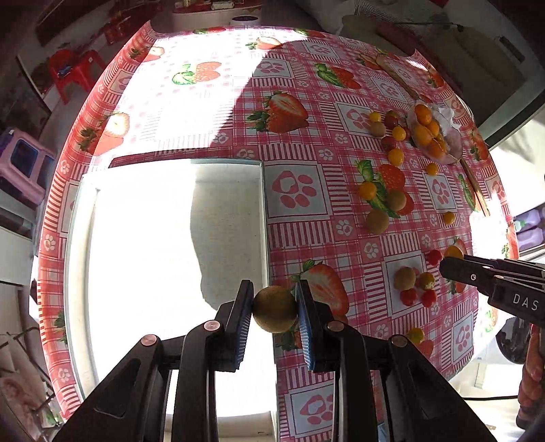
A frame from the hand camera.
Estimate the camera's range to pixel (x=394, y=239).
8.7 inches
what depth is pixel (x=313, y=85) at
11.0 inches
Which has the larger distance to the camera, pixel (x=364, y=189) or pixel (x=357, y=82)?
pixel (x=357, y=82)
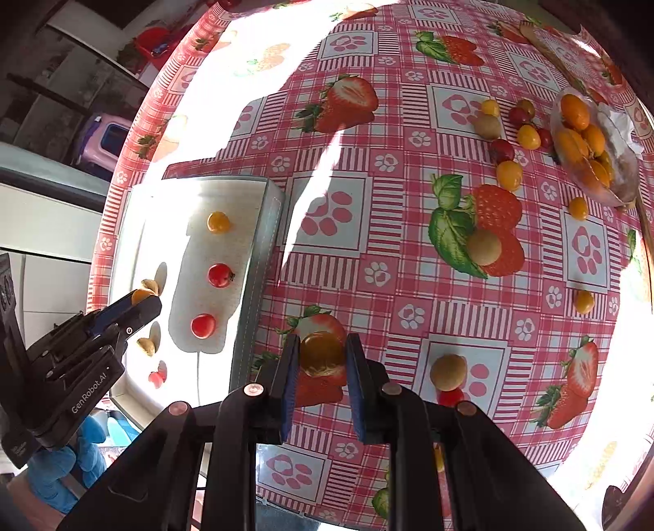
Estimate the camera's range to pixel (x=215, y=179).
7.9 inches
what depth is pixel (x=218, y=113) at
9.9 inches
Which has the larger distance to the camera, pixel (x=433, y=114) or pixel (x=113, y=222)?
pixel (x=113, y=222)
